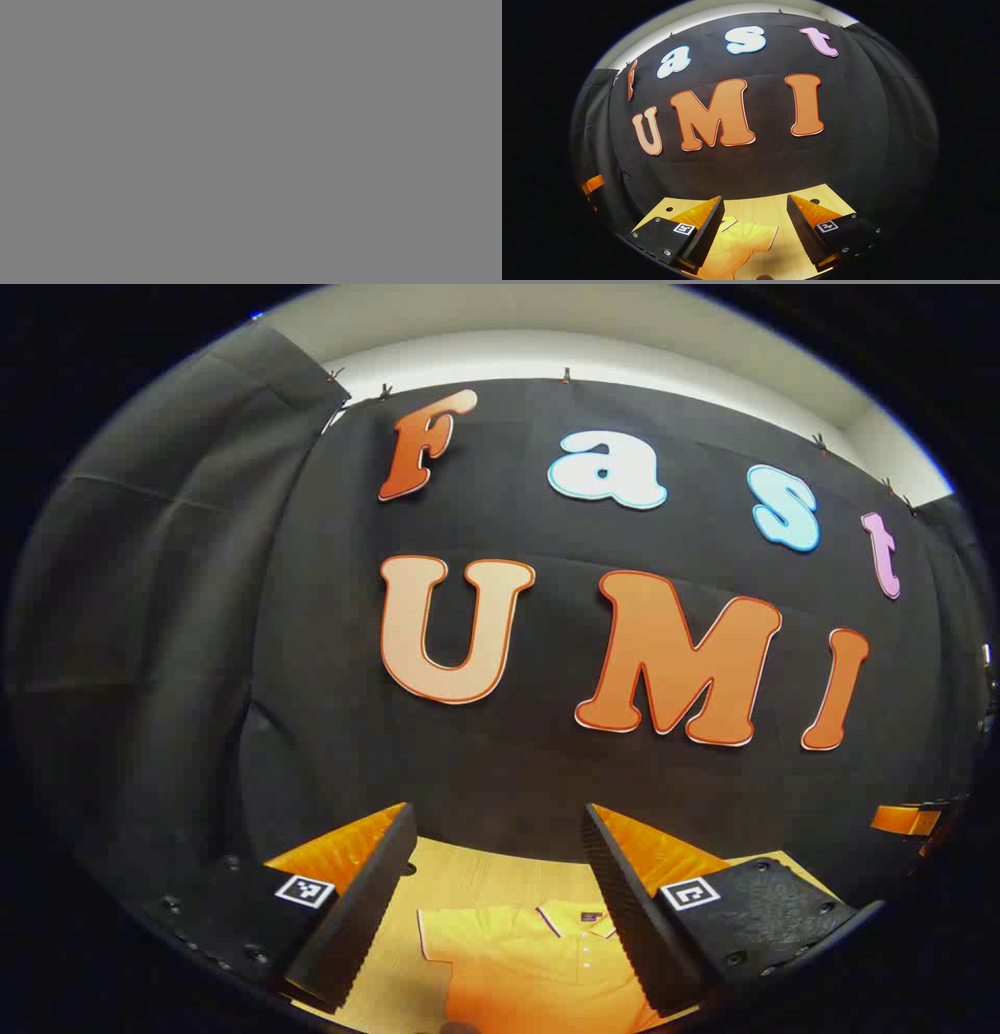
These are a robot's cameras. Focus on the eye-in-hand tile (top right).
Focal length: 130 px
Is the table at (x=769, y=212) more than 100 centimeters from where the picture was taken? no
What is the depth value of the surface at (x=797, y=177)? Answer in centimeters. 57.8
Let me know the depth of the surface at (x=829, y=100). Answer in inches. 17.8
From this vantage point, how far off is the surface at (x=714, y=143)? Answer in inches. 20.9
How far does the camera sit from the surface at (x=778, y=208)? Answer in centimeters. 51.6
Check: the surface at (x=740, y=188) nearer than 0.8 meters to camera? yes
